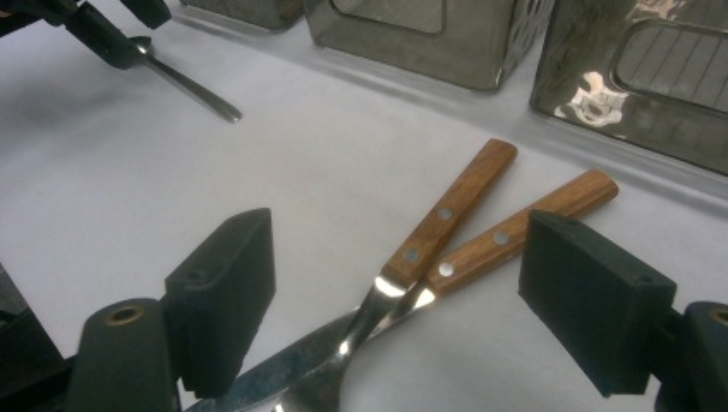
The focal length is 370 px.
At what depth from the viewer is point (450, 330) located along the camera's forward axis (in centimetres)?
14.9

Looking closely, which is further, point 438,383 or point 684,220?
point 684,220

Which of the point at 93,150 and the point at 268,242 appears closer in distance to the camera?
the point at 268,242

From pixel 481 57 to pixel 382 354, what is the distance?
0.541 feet

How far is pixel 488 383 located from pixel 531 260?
0.216 feet

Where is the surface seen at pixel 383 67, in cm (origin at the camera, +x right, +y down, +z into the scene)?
(1.4, -9.5, 25.8)

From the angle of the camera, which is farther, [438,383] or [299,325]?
[299,325]

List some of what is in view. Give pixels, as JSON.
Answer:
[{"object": "wooden-handled knife", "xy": [531, 225]}]

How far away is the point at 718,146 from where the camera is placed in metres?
0.16

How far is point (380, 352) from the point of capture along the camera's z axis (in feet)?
0.48

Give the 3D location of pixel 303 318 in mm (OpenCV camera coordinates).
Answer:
(-26, 48, 159)

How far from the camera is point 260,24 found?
31.4cm

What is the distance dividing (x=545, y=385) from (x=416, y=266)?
0.202ft

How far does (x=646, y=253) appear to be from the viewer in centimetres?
15.6

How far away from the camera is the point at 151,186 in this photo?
221mm

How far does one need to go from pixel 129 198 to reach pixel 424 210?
0.17m

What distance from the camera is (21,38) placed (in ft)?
1.20

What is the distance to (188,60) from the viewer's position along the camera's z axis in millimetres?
301
